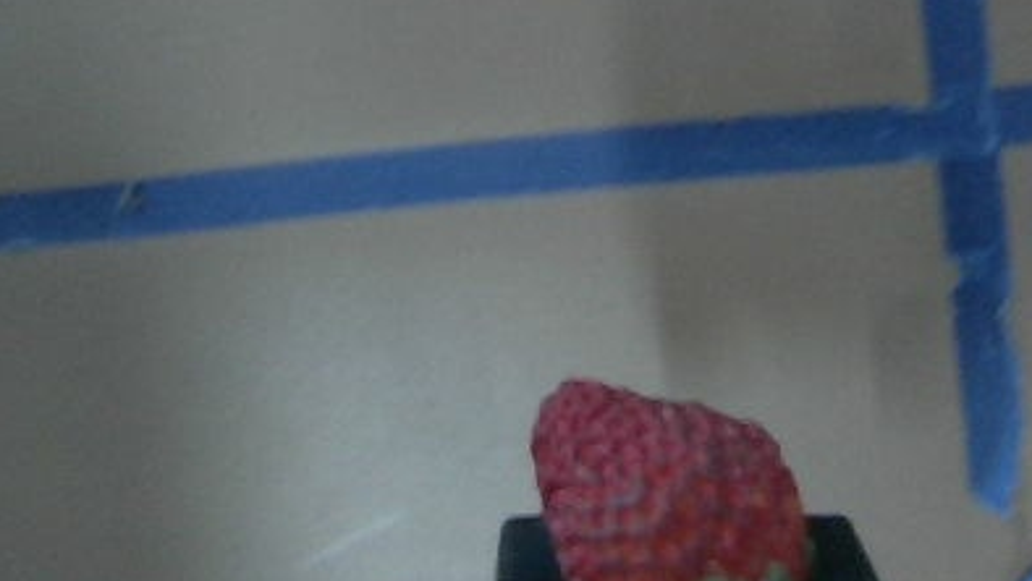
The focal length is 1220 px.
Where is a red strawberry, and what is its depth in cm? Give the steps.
Pixel: (666, 540)
Edges: (560, 569), (799, 502)
Span in pixels = √((799 − 560)² + (569 − 502)²) = 248 px
Real span ≈ 2.9 cm
Distance from the camera = focal length × real span / span in pixels = 1220 × 2.9 / 248 = 14.3 cm
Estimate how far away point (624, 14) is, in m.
0.195
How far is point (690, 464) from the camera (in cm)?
14.0
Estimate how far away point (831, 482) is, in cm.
19.7
